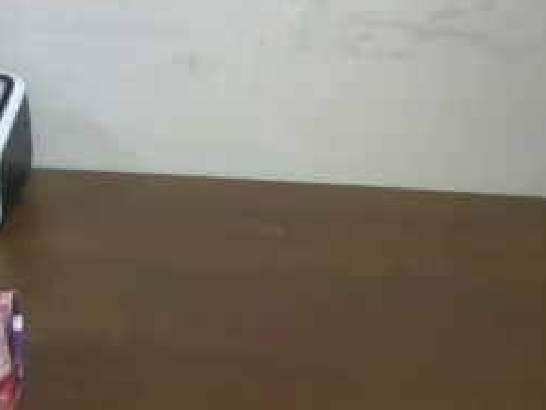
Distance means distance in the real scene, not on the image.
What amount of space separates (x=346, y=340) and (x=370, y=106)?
0.797 feet

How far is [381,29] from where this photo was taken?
1.883ft

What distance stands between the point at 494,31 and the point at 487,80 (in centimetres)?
3.8

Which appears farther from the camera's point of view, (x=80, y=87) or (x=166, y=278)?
(x=80, y=87)

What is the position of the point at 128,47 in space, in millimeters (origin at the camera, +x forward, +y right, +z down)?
(590, -118, -127)

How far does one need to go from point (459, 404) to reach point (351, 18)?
0.320 m

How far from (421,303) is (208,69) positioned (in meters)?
0.264

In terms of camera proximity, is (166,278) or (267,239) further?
(267,239)

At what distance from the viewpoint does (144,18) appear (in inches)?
22.79

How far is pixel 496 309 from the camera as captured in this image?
1.516ft

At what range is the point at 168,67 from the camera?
1.949 ft

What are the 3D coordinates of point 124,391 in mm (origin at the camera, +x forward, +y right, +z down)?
(369, -79, 98)

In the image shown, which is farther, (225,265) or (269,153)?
(269,153)

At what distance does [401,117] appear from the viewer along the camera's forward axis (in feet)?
1.977

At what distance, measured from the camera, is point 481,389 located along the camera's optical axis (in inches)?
15.24

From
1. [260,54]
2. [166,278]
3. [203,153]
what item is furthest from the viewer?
[203,153]

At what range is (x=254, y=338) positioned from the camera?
0.419 meters

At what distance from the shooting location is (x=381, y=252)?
524 mm

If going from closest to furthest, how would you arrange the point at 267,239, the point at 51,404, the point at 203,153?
the point at 51,404
the point at 267,239
the point at 203,153

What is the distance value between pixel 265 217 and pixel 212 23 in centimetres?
15.9

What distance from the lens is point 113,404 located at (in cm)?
35.9

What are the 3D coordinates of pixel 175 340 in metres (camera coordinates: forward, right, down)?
(0.413, -0.058, 0.080)

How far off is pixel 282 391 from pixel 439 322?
123mm
